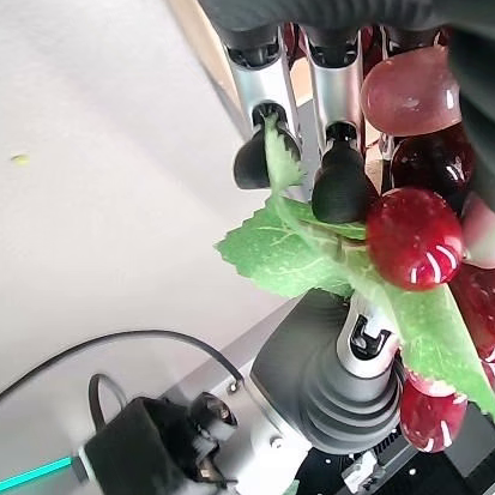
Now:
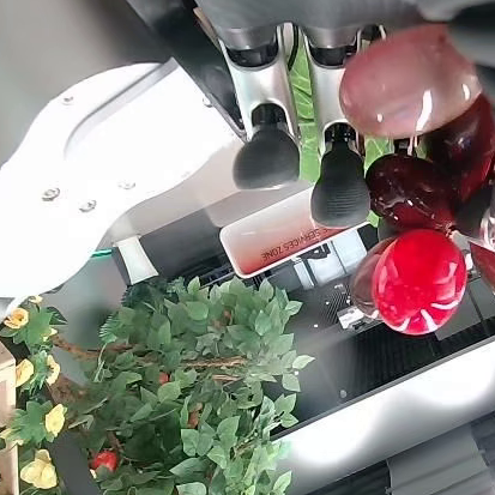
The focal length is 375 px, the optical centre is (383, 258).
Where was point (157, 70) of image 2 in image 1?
moved
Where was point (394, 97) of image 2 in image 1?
moved
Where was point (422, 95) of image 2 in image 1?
moved
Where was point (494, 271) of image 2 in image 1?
moved
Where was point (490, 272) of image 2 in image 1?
moved
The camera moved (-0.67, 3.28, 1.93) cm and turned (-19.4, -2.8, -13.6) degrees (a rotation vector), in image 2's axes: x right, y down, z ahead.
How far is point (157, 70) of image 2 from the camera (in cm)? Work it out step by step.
Match in image 1: it moved, so can't triangulate
Depth ≈ 9.3 cm
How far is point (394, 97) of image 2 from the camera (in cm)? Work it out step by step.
Match in image 1: it moved, so can't triangulate
Depth ≈ 8.3 cm
